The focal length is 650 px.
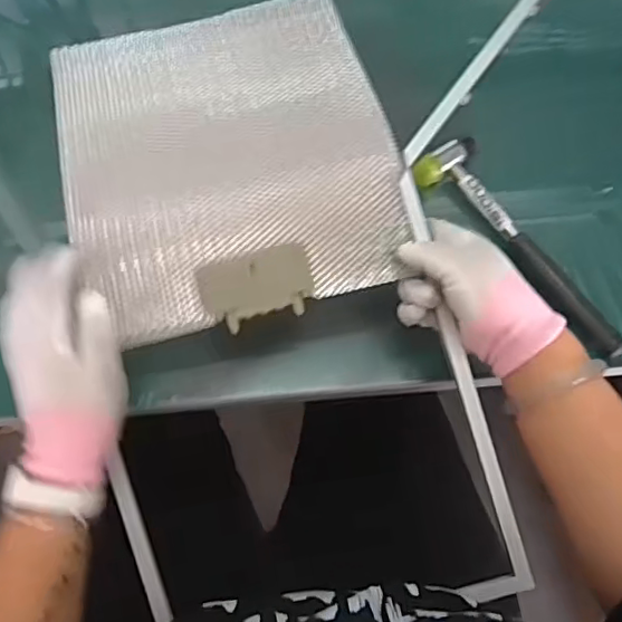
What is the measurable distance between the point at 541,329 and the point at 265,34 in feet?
1.249

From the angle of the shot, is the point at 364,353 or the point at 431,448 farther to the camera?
the point at 431,448

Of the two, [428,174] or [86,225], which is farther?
[428,174]

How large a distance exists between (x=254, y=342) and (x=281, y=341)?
0.084 feet

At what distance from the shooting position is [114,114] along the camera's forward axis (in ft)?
1.961

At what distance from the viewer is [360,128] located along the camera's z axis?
56.9 cm

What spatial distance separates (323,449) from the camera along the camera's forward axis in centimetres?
77.5

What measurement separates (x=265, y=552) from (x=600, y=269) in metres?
0.664

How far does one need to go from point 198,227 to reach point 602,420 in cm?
33.8

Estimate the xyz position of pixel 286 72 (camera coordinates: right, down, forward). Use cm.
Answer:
(-2.4, -21.5, 61.7)

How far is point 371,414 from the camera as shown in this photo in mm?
780

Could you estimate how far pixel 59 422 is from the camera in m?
0.430

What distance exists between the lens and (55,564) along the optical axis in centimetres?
41.4

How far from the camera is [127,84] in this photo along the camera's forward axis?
0.618 metres

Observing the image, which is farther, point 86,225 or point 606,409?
point 86,225

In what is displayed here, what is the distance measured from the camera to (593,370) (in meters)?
0.484

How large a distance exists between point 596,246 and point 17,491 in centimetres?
90.0

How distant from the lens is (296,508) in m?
0.758

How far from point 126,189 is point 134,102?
10.4 cm

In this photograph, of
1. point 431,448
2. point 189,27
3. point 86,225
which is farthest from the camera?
point 431,448

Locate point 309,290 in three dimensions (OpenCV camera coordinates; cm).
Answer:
(-0.1, -1.5, 50.9)

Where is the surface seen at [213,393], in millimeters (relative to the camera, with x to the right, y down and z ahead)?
(-83, 70, 546)

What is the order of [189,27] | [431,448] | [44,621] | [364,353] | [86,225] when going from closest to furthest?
[44,621]
[86,225]
[364,353]
[189,27]
[431,448]
